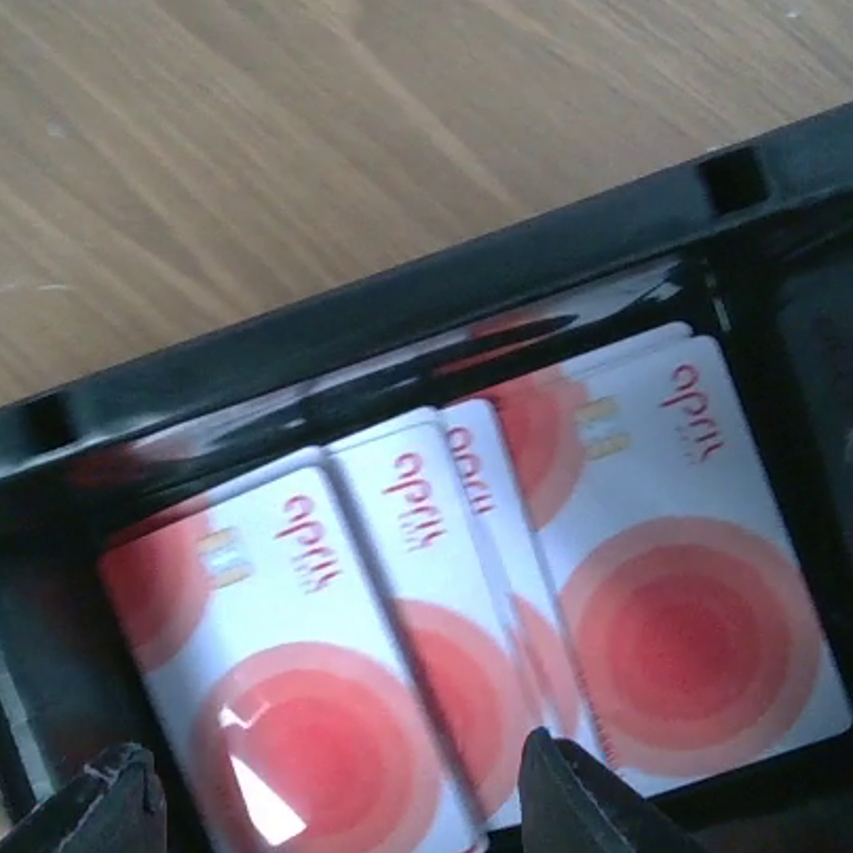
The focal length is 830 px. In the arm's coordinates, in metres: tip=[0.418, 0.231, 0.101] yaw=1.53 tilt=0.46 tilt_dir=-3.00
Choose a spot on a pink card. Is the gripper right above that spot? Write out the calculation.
Pink card: pixel (277, 678)
Spot straight below the gripper: (376, 658)
Error right in the picture: about -0.021 m
Error up in the picture: about -0.004 m
Picture right, in the arm's axes = (cos(yaw), sin(yaw)) = (cos(1.53), sin(1.53)) = (0.041, 0.999)
Picture up, in the arm's axes = (-sin(yaw), cos(yaw)) = (-0.999, 0.041)
Move = error right * picture right + error up * picture up = -0.021 * (0.041, 0.999) + (-0.004) * (-0.999, 0.041) = (0.003, -0.021) m
Goal = tip + move = (0.418, 0.231) + (0.003, -0.021) = (0.421, 0.210) m
Length of the move = sqrt(0.003^2 + (-0.021)^2) = 0.021 m
Lined up (within 0.02 m)? 0.021 >= 0.02, so no
